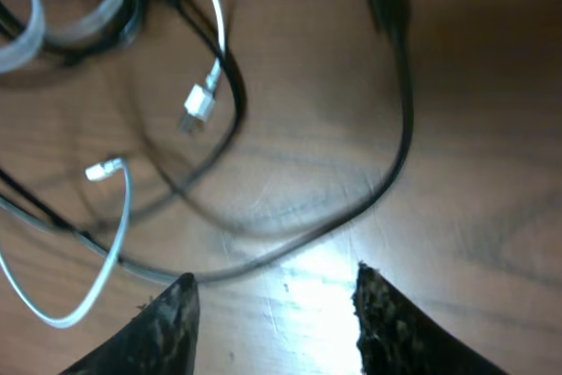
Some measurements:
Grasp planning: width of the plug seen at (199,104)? 0.6 inches
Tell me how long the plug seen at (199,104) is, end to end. 1.1 inches
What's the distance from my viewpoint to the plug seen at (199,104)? 7.6 inches
